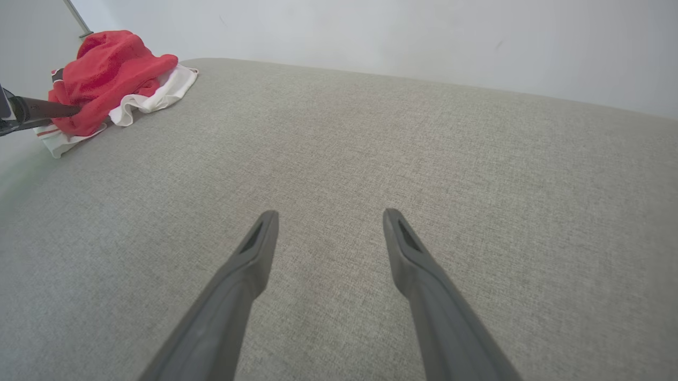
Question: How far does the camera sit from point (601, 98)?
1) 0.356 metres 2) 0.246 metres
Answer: 1)

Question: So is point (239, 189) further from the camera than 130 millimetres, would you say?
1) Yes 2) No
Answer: 1)

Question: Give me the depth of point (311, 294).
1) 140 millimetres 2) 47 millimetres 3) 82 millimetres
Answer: 1)

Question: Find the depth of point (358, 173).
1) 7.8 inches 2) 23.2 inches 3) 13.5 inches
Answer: 1)

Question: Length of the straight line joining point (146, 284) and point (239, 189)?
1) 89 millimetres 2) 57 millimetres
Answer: 1)

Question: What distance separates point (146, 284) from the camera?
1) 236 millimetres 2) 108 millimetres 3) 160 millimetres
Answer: 3)

